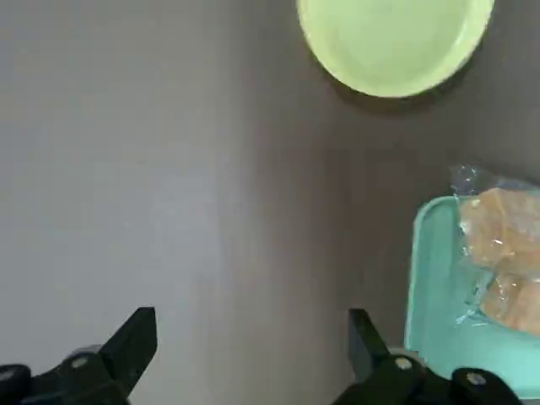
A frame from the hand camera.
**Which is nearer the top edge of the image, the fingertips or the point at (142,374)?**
the fingertips

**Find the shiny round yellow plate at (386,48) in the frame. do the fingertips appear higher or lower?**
lower

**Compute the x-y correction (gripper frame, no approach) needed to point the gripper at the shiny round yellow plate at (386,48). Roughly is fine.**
right: 12 centimeters, then up: 19 centimeters

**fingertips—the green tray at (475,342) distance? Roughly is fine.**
around 38 centimeters

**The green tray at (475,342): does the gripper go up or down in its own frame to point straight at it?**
down

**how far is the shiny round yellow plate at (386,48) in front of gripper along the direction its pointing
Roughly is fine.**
around 20 centimeters

